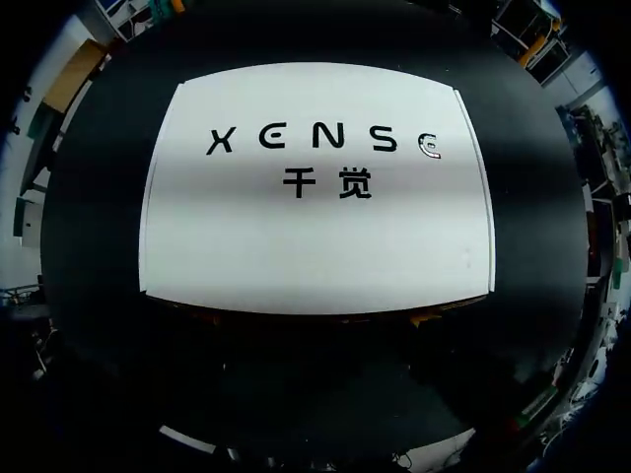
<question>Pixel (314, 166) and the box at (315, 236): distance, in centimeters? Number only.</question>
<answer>2.8</answer>
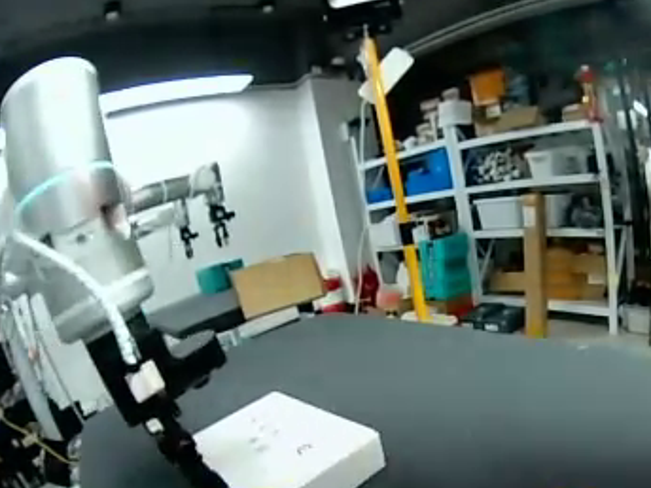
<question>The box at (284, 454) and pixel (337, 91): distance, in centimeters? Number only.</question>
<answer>410.8</answer>
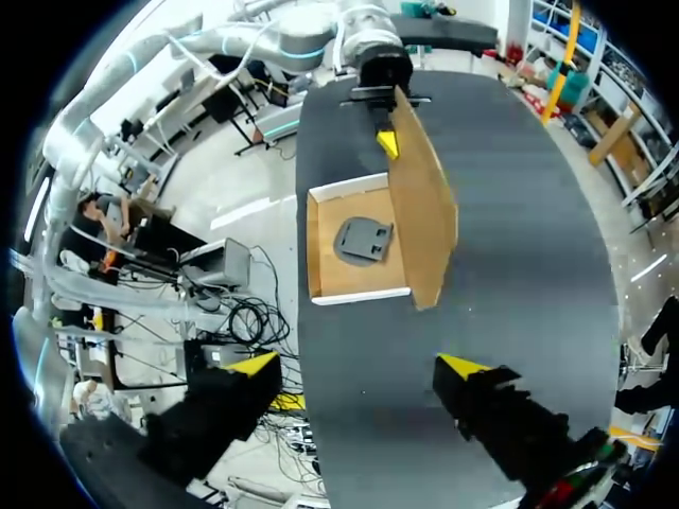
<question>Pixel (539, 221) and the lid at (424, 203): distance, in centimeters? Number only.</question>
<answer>32.4</answer>
